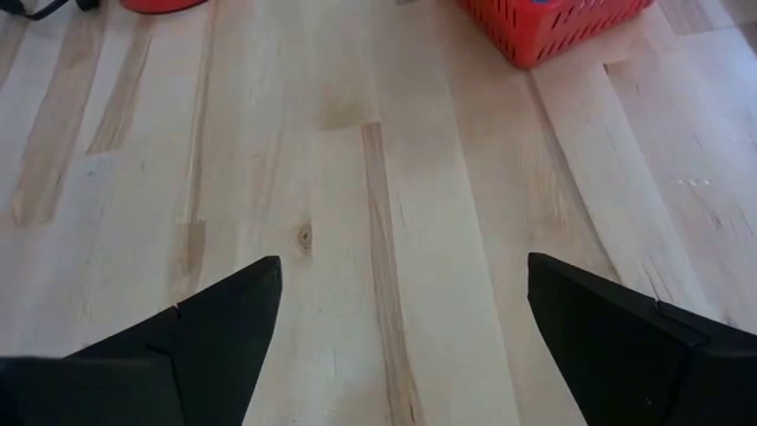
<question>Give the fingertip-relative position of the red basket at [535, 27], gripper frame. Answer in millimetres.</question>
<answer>72 millimetres to the right, 74 millimetres up, 124 millimetres forward</answer>
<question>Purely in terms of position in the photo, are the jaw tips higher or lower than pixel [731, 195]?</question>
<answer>lower</answer>
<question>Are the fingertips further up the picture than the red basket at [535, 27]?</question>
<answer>no</answer>
